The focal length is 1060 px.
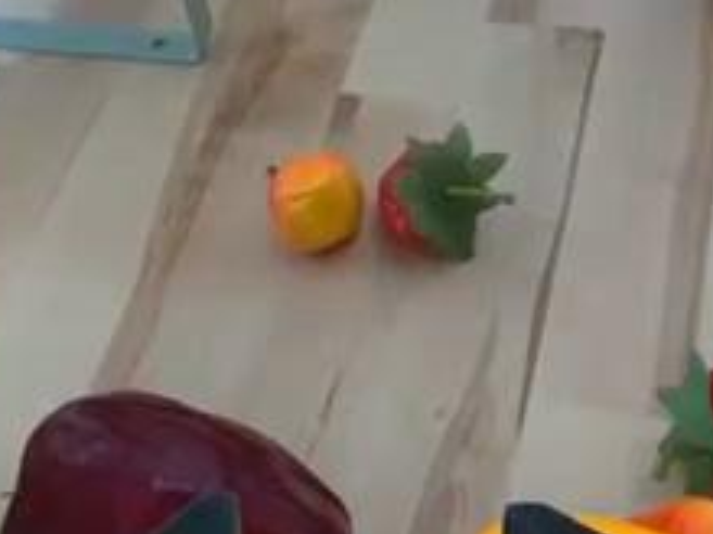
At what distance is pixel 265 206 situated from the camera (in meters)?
0.359

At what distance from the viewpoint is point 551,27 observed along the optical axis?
1.303 feet

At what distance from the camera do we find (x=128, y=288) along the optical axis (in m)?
0.345

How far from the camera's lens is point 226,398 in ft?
1.034

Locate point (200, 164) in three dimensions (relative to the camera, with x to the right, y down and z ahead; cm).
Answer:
(-5.6, -3.6, 37.6)

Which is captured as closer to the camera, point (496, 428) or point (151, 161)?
point (496, 428)

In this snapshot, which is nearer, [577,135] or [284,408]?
[284,408]

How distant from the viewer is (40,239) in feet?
1.188

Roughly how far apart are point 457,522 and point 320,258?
0.332ft

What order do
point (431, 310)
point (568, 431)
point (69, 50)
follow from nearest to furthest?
point (568, 431)
point (431, 310)
point (69, 50)

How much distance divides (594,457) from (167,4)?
9.98 inches

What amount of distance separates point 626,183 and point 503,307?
0.062 meters

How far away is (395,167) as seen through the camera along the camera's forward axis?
0.330 meters

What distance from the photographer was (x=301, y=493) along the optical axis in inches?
9.73

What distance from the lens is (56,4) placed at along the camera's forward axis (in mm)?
440

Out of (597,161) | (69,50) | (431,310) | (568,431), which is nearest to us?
(568,431)

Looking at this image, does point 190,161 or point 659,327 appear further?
point 190,161

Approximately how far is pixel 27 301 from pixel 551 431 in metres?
0.175

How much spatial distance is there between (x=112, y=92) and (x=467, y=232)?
6.14 inches

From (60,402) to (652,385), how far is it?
0.177m

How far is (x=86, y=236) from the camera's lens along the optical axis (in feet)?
1.184

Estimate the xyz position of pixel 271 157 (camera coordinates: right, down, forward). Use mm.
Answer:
(-30, -38, 373)

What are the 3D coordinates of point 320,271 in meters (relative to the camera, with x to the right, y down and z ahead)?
(-0.012, 0.002, 0.340)
